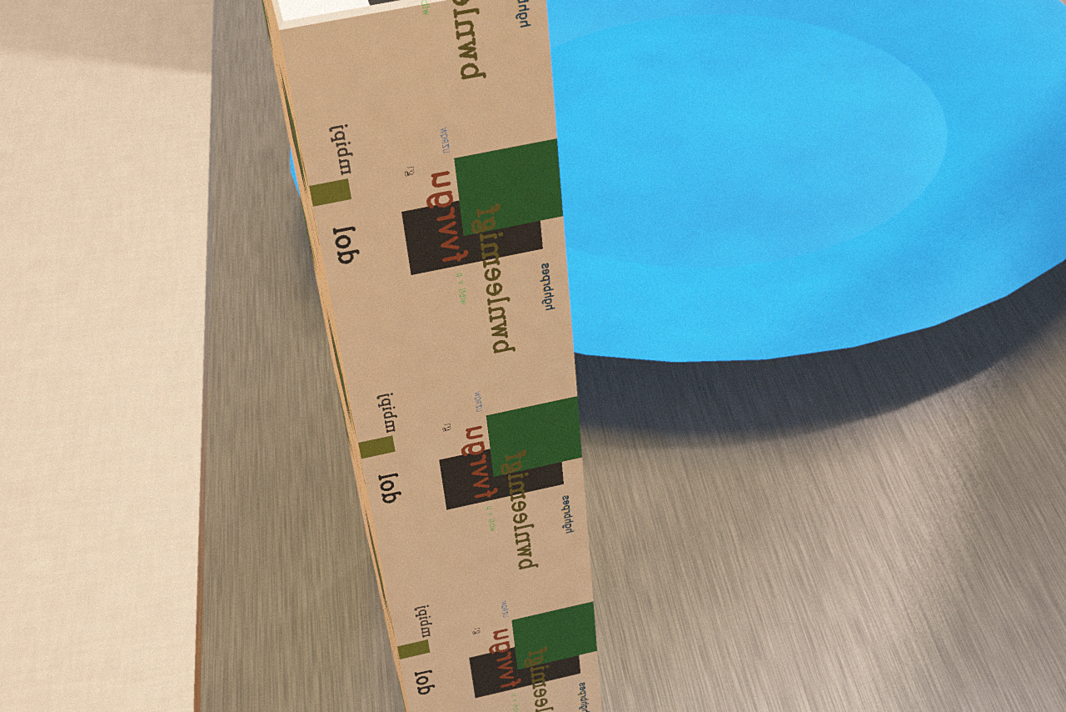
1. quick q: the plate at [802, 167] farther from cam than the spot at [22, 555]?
No.
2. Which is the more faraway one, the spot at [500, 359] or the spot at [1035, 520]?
The spot at [1035, 520].
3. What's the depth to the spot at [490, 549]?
29.7 centimetres.
